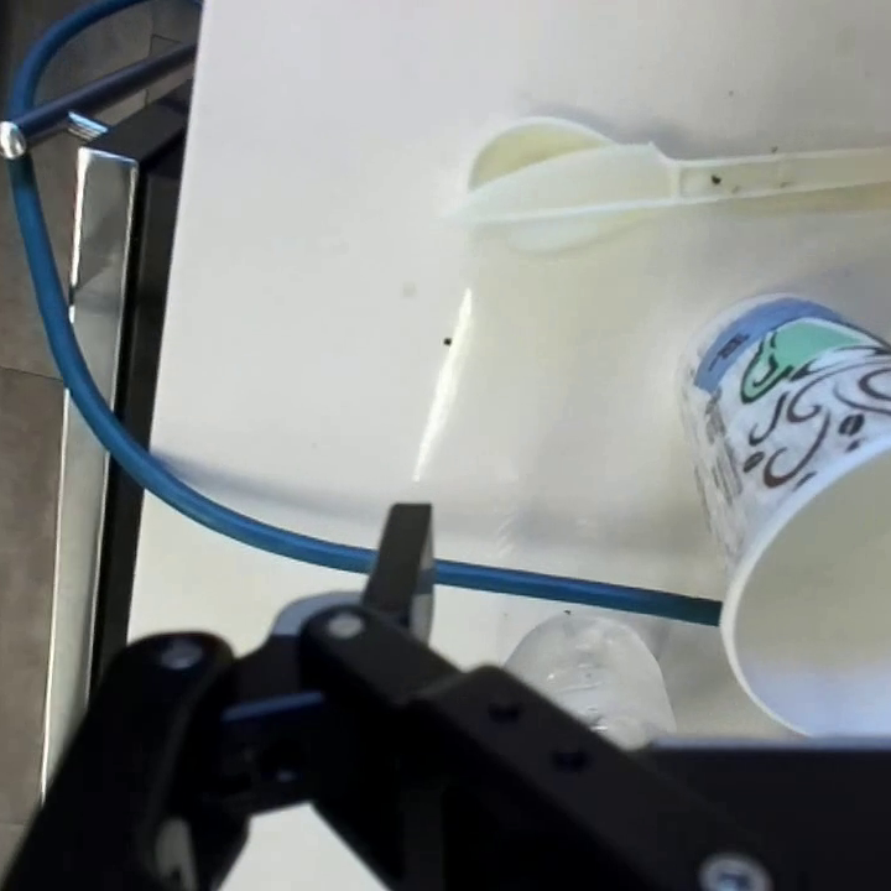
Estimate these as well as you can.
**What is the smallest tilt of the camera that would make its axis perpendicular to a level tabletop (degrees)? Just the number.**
30

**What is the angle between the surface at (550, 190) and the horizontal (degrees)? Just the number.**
3

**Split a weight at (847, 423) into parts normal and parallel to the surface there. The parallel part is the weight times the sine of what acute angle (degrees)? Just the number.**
83

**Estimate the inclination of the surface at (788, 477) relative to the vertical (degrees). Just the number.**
9

